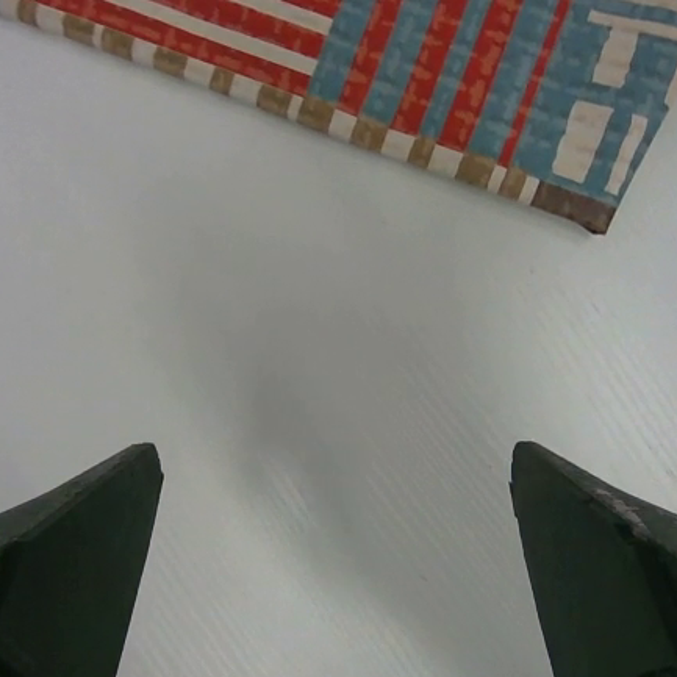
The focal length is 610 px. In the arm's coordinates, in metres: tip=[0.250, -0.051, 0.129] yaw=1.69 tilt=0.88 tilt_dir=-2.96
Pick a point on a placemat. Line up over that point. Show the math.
Placemat: pixel (535, 102)
Going straight down, the gripper lands at: (354, 417)
Gap right in the image ≈ 0.077 m
Gap up in the image ≈ 0.131 m
Image right, in the arm's axes = (cos(yaw), sin(yaw)) = (cos(1.69), sin(1.69)) = (-0.119, 0.993)
Image up, in the arm's axes = (-sin(yaw), cos(yaw)) = (-0.993, -0.119)
Move = gap right · image right + gap up · image up = 0.077 · (-0.119, 0.993) + 0.131 · (-0.993, -0.119) = (-0.139, 0.061) m
New position = tip + move = (0.250, -0.051) + (-0.139, 0.061) = (0.111, 0.010) m
Distance to move = √((-0.139)² + 0.061²) = 0.152 m
Lined up before moving (within 0.02 m)? 0.152 ≥ 0.02, so no
